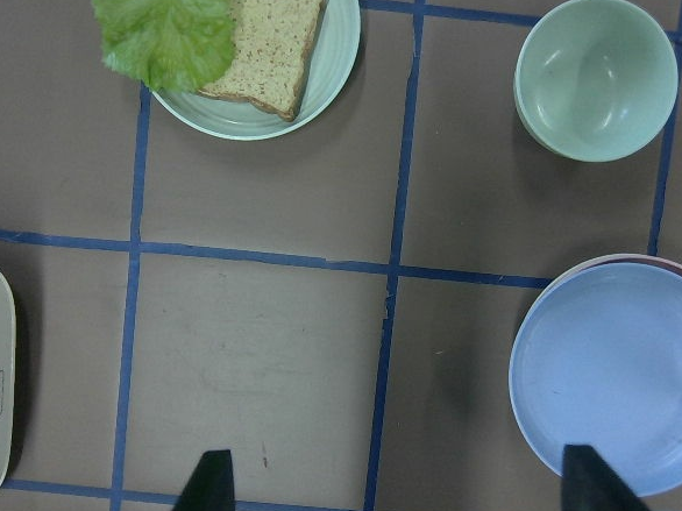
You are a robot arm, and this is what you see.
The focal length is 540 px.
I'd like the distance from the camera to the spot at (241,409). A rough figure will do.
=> Roughly 511 millimeters.
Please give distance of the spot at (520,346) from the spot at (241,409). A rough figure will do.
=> That's roughly 267 millimeters.
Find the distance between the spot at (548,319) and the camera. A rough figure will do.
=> Roughly 495 millimeters from the viewpoint.
